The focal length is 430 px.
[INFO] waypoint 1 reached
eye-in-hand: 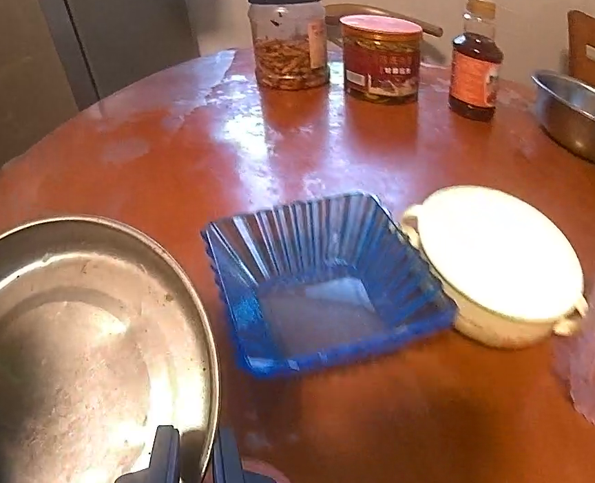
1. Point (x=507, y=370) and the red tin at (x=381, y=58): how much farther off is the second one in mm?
Around 236 mm deeper.
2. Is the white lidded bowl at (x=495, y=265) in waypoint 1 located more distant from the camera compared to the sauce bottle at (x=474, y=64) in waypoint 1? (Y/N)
N
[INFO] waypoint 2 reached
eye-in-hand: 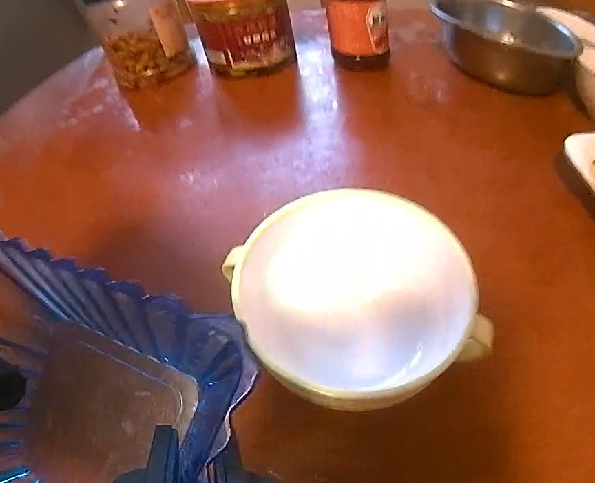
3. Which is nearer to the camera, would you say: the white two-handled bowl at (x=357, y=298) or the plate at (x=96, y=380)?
The plate, I think.
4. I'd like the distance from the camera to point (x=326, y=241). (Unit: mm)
Around 213 mm.
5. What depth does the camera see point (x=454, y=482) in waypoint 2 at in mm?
169 mm, roughly.
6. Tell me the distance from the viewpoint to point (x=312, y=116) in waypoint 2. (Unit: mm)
364 mm, roughly.
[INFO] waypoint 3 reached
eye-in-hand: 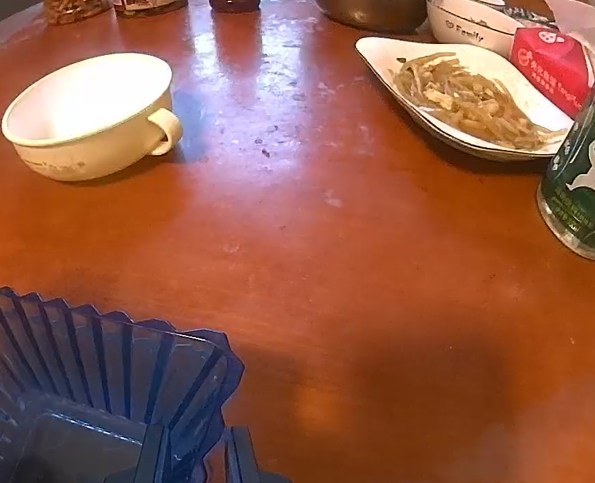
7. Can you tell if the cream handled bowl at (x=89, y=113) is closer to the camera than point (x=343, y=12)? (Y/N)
Y
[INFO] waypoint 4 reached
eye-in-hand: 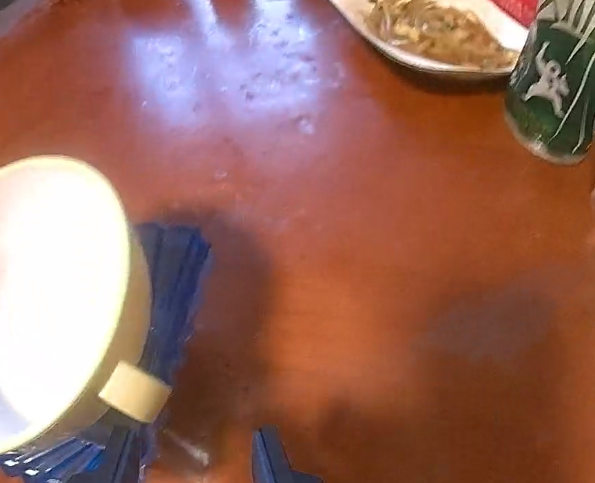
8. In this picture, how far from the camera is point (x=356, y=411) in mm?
I'd estimate 175 mm.
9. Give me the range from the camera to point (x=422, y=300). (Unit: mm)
I'd say 204 mm.
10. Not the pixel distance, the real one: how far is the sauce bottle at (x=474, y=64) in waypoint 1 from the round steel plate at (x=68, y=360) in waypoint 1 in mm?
That's roughly 491 mm.
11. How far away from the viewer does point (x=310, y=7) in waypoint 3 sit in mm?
I'd estimate 488 mm.
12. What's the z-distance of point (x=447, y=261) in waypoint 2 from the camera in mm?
I'd estimate 195 mm.
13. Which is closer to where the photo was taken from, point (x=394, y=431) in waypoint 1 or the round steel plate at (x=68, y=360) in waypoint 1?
The round steel plate at (x=68, y=360) in waypoint 1 is nearer the lens.
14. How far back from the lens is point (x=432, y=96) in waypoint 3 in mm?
Somewhere near 306 mm.
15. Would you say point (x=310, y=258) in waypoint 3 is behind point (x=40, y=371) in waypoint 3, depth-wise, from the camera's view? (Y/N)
Y
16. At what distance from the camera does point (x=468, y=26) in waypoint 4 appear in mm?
Around 332 mm.
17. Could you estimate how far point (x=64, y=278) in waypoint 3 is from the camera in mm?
About 195 mm from the camera.
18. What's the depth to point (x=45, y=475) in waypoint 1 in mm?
That's 113 mm.
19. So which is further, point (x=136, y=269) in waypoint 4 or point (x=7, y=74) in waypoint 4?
Point (x=7, y=74) in waypoint 4 lies farther out.
